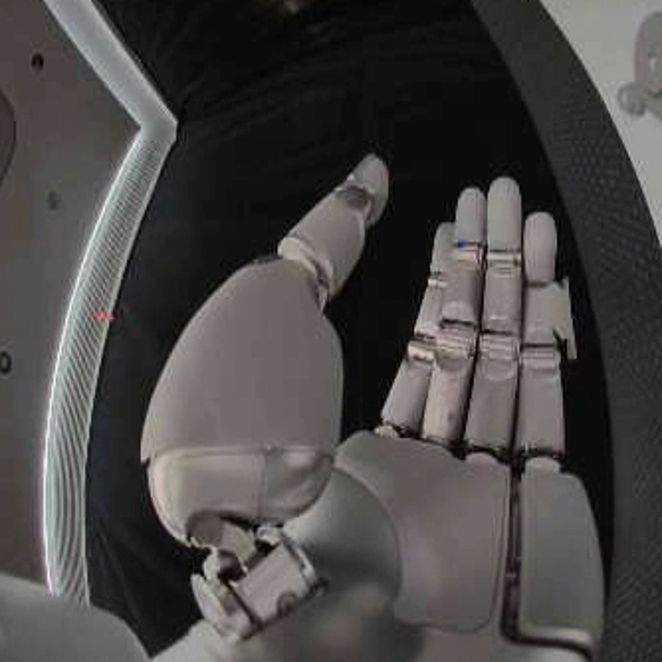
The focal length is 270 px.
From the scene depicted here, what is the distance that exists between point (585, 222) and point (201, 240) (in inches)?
37.63

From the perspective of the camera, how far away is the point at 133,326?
0.929 meters

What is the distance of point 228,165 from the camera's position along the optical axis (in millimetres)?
825

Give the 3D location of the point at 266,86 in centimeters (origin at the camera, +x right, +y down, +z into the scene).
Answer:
(-27.0, -72.6, 82.5)

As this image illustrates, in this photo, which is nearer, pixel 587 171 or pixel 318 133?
pixel 587 171

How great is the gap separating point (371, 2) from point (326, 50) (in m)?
0.225

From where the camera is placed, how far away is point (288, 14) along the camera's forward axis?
0.685m

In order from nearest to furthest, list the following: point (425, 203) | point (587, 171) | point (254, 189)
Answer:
point (587, 171) → point (425, 203) → point (254, 189)

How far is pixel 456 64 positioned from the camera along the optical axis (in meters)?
0.522

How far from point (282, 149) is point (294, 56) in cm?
40.0

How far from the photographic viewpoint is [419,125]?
55.2 cm

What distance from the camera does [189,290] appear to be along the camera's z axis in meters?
0.804

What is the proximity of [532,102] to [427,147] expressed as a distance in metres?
0.310

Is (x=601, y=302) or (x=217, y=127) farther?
(x=217, y=127)

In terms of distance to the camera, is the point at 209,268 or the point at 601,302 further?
the point at 209,268

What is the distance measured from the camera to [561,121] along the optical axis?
19.2 centimetres

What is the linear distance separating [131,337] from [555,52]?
1335 millimetres

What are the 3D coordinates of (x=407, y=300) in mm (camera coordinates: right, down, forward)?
(159, -50, 543)

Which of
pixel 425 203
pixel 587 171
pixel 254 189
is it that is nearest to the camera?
pixel 587 171

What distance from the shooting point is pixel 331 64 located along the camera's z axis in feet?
2.321

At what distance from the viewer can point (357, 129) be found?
0.629 meters

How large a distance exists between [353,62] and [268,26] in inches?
15.43

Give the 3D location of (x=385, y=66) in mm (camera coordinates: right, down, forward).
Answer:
(148, -628, 620)
